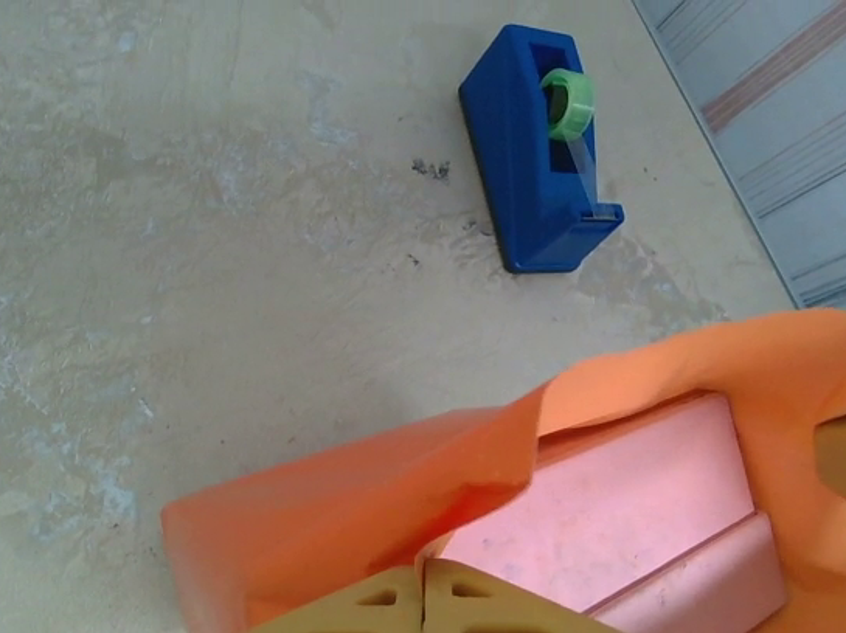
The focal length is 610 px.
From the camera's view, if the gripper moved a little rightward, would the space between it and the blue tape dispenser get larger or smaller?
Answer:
smaller
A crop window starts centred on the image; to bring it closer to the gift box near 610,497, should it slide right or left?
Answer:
right
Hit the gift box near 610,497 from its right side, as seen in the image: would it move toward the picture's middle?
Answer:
yes
